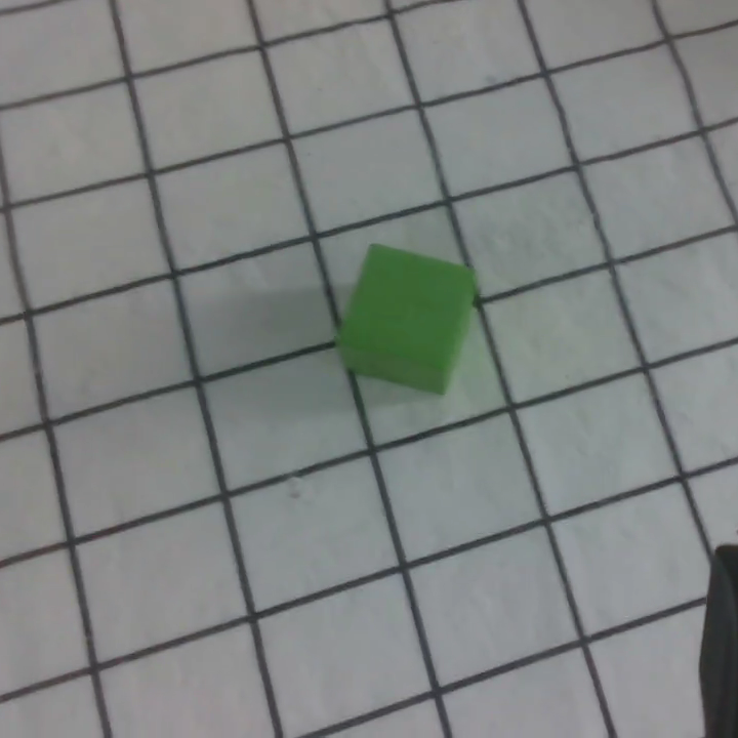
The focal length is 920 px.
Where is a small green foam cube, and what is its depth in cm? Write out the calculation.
Pixel: (405, 318)
Opposite edges: (347, 303), (466, 334)
Span in the image = √((466 − 347)² + (334 − 303)²) = 123 px
Actual span ≈ 3.7 cm
Depth = focal length × actual span ÷ span in the image = 920 × 3.7 ÷ 123 = 27.7 cm
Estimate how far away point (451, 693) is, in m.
0.288
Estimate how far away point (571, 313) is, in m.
0.323
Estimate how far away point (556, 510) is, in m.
0.305
